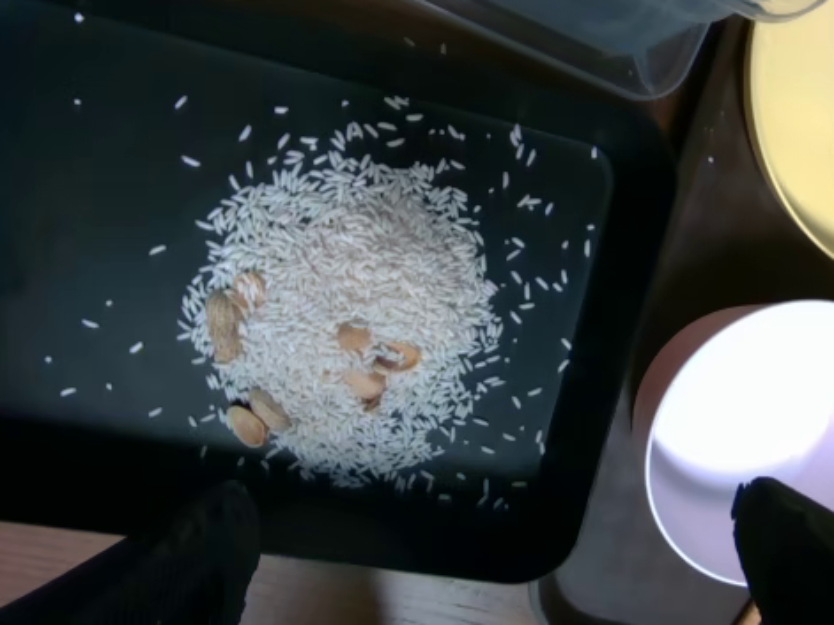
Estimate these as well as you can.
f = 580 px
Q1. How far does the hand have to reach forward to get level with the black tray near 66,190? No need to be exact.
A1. around 14 cm

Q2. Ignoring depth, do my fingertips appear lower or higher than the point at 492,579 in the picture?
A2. higher

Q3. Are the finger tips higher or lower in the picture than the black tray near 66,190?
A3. lower

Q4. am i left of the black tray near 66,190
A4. no

